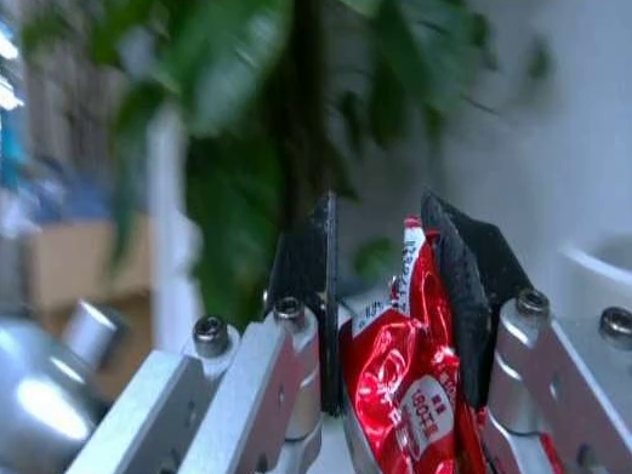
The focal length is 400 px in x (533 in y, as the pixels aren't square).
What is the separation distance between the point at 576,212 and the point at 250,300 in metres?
0.62

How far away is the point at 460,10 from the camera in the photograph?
0.52 meters

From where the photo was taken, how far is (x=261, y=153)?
23.18 inches

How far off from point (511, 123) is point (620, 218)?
24.8cm

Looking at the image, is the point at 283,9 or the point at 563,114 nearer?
the point at 283,9

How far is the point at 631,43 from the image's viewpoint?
0.61m

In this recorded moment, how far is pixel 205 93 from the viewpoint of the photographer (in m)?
0.42

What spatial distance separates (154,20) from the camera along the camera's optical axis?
52.2cm

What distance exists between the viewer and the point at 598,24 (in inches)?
25.45

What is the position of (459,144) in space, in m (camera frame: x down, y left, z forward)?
(-0.165, -0.343, 0.906)

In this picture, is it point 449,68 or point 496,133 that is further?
point 496,133

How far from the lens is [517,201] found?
0.80 metres

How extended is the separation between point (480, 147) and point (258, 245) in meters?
0.58

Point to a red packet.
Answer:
(406, 393)

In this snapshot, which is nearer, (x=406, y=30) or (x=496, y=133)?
(x=406, y=30)

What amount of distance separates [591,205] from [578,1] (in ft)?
0.93

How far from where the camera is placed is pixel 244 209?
553 millimetres

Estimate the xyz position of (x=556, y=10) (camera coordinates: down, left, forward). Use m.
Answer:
(-0.325, -0.460, 0.701)
